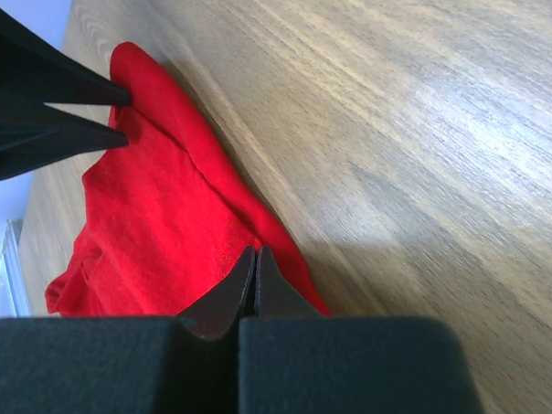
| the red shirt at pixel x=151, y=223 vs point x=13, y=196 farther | point x=13, y=196 |
